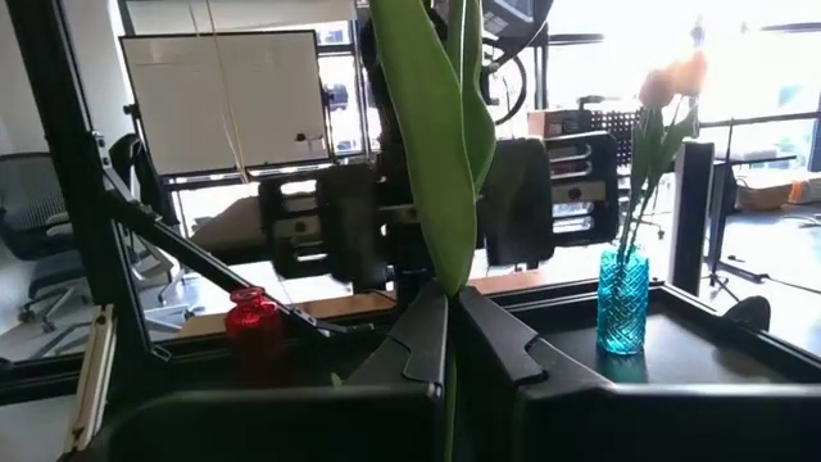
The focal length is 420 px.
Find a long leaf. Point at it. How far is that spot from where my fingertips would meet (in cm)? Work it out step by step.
Where the fingertips would meet: at (459, 301), depth ~ 10.9 cm
Long leaf: at (420, 76), depth ~ 9.6 cm
Ahead = object depth - fingertip depth = 9.6 - 10.9 = -1.3 cm
Right of the fingertips ~ -1.0 cm
Down from the fingertips ~ -5.4 cm
Distance = sqrt(ahead**2 + right**2 + down**2) = sqrt((-1.3)**2 + (-1.0)**2 + (-5.4)**2) = 5.6 cm
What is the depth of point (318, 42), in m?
2.82
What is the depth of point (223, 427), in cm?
3.5
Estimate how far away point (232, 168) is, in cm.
285.6
